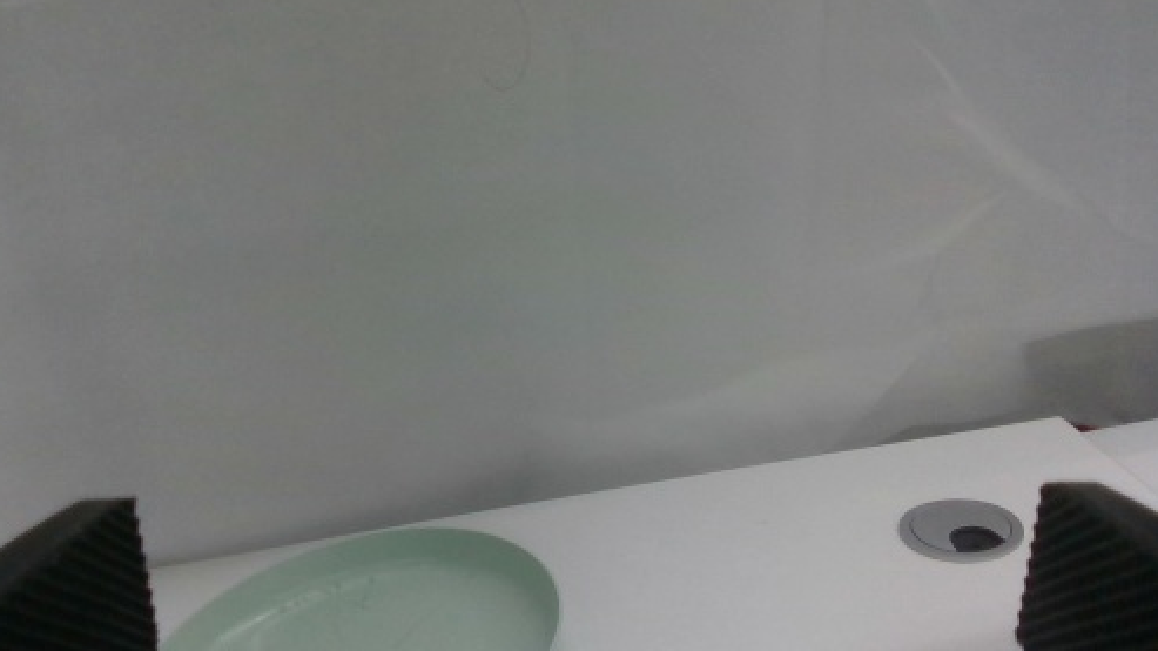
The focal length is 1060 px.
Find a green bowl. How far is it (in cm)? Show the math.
Location: (402, 616)
Endpoints: (193, 618), (557, 618)
Apparent size = 557 - 193 = 364 px
True size: about 17.9 cm
Distance = focal length * true size / apparent size = 1060 * 17.9 / 364 = 52.1 cm
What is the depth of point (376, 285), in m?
0.59
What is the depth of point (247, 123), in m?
0.56
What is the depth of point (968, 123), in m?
0.61
